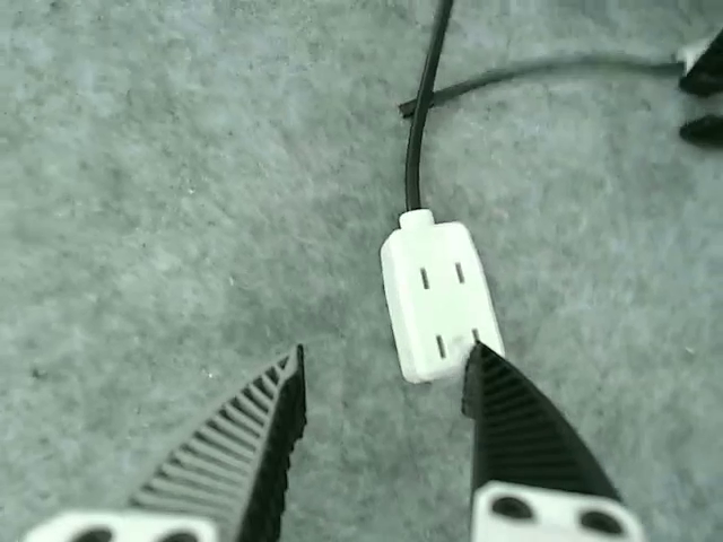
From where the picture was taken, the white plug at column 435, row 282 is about 162 mm away.
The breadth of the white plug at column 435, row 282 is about 33 mm.
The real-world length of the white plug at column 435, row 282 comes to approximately 56 mm.
